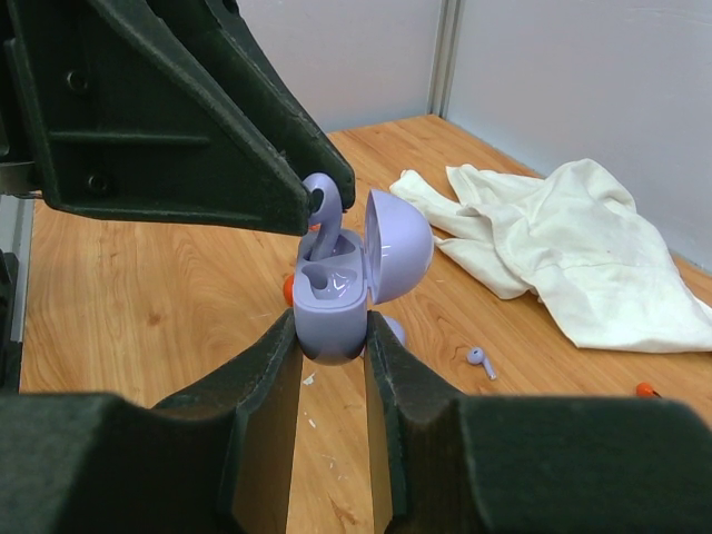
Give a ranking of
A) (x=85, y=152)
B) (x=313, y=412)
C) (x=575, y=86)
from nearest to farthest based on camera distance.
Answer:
(x=85, y=152)
(x=313, y=412)
(x=575, y=86)

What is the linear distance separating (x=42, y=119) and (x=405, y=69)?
2.638ft

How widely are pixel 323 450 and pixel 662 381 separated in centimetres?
31.1

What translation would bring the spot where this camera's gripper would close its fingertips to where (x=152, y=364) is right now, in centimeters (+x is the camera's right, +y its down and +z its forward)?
(-17.4, 7.1, 23.9)

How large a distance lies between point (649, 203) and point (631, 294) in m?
0.207

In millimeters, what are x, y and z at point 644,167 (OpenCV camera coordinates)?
(388, -128, 569)

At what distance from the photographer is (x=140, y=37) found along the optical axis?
0.355 feet

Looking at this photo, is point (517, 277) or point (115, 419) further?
point (517, 277)

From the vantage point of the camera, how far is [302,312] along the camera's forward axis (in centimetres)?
11.3

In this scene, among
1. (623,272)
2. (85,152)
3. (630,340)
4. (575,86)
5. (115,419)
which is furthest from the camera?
(575,86)

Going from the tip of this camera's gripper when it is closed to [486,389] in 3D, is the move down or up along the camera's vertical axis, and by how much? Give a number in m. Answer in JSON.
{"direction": "down", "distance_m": 0.090}

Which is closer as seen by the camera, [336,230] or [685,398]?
[336,230]

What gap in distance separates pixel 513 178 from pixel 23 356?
59.7 centimetres

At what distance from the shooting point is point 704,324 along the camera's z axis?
0.412 metres

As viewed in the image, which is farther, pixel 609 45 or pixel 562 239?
pixel 609 45

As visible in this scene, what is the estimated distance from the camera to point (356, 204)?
60.8 cm

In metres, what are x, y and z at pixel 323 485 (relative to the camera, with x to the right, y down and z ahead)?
(-0.021, 0.160, 0.311)

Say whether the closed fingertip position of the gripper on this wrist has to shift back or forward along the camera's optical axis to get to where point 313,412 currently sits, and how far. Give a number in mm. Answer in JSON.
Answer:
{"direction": "forward", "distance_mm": 207}

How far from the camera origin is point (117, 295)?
0.455 m

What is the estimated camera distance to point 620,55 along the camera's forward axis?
556 millimetres

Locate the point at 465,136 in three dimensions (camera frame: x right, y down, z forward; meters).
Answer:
(0.208, -0.236, 0.797)

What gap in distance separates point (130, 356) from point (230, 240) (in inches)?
7.36

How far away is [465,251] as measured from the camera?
0.485 meters

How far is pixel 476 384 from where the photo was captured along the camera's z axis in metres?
0.380

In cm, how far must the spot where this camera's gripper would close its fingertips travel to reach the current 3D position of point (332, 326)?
3.7

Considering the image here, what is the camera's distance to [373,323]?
0.428ft

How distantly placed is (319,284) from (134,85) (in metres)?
0.075
